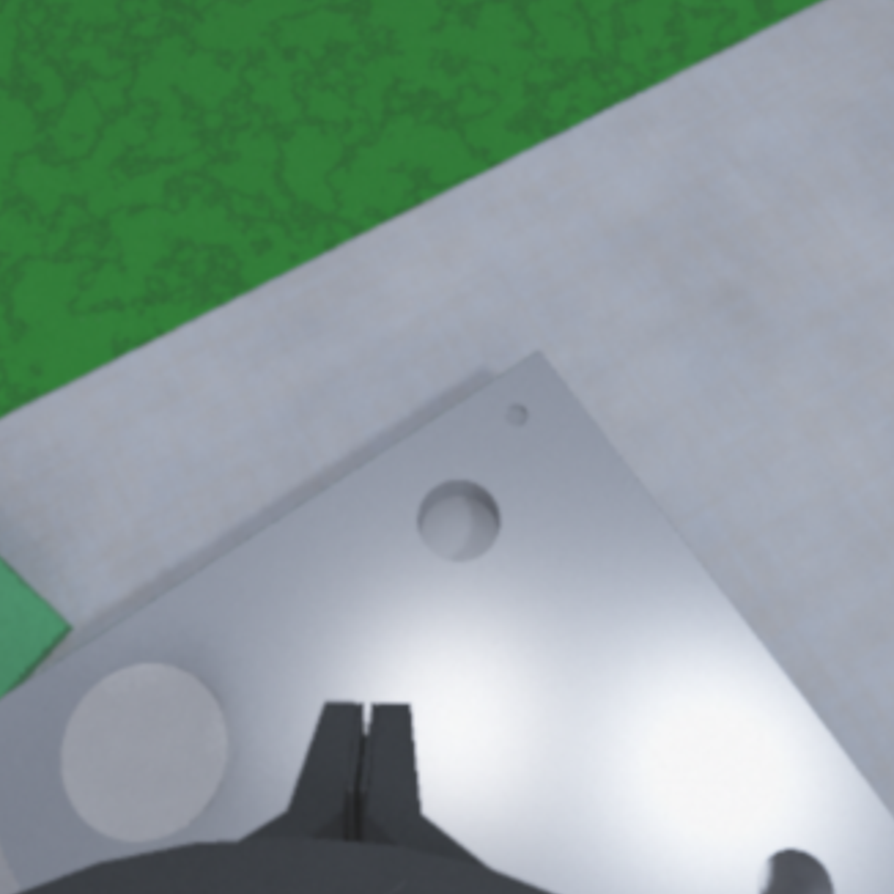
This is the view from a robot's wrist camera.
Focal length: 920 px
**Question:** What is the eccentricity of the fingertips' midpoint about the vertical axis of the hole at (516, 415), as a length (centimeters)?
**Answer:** 10.2 centimeters

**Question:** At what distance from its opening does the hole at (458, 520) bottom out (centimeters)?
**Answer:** 2.6 centimeters

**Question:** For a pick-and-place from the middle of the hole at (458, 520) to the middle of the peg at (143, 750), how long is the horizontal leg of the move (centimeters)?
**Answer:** 11.4 centimeters

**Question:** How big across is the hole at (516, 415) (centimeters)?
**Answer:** 0.8 centimeters

